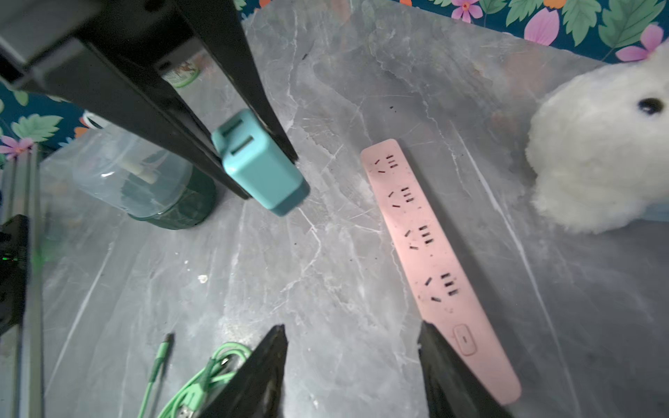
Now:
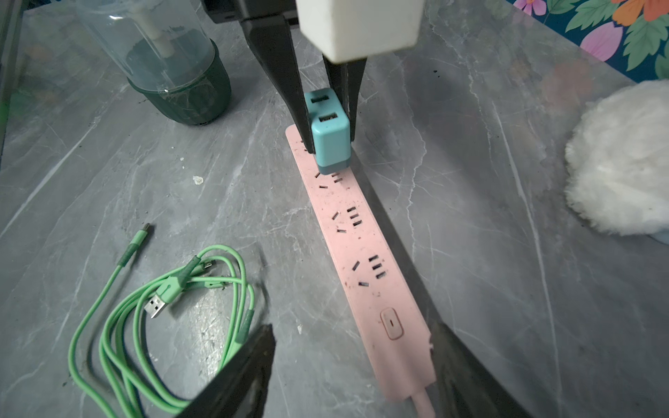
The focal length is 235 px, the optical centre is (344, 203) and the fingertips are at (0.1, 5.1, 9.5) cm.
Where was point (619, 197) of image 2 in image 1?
[583, 197]
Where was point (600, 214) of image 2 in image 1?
[568, 218]
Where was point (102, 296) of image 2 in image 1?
[141, 414]
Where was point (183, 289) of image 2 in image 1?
[207, 391]
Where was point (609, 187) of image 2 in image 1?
[570, 189]
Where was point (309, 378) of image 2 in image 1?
out of view
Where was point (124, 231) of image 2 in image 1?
[149, 346]
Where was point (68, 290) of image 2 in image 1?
[113, 415]
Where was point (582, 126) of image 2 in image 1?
[532, 133]
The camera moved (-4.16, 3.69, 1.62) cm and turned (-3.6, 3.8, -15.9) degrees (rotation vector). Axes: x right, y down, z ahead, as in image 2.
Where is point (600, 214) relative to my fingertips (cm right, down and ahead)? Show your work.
Match in image 1: (568, 218)
Lens distortion: small
Without the rotation = (568, 218) rotated by (3.6, -3.8, 15.9) degrees = (529, 258)
Shift in x = 529 - 600 = -71 px
Pixels from centre = 529 - 344 = 185 px
Depth = (focal length · move right - pixels from centre · move ahead) / shift = (235 · (-4.16) - 185 · 1.62) / (-71) = (-977.6 - 299.7) / (-71) = -1277.3 / (-71) = 18.0 cm
Right of the camera = (x - centre x) · depth / focal length = (600 - 344) · 18.0 / 235 = 19.6 cm
Down from the camera = (y - centre y) · depth / focal length = (214 - 203) · 18.0 / 235 = 0.8 cm
From the fingertips = (right, down, depth) - fingertips = (19.6, 0.8, 18.0) - (0.1, 5.1, 9.5) = (19.5, -4.3, 8.5) cm
Would closing now pinch that exact spot? no
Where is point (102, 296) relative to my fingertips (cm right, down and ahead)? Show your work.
Match in image 1: (141, 414)
Lens distortion: small, but non-square pixels can throw off triangulation
Depth by eye ≈ 19.1 cm
Right of the camera ≈ -19.8 cm
Down from the camera ≈ 7.1 cm
From the fingertips = (right, down, depth) - fingertips = (-19.8, 7.1, 19.1) - (0.1, 5.1, 9.5) = (-19.9, 2.0, 9.6) cm
Would closing now pinch that exact spot? no
